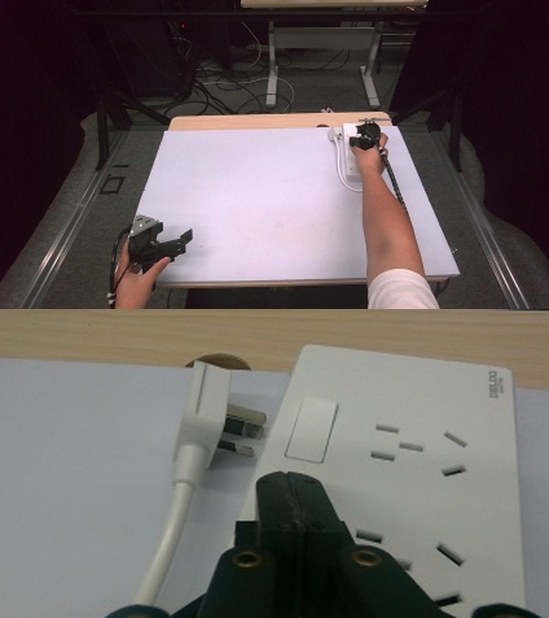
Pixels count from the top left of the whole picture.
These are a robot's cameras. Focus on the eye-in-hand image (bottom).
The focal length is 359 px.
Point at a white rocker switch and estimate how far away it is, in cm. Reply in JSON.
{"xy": [314, 429], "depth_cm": 13.4}
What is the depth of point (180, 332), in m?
0.257
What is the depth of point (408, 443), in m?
0.127
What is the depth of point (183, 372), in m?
0.201
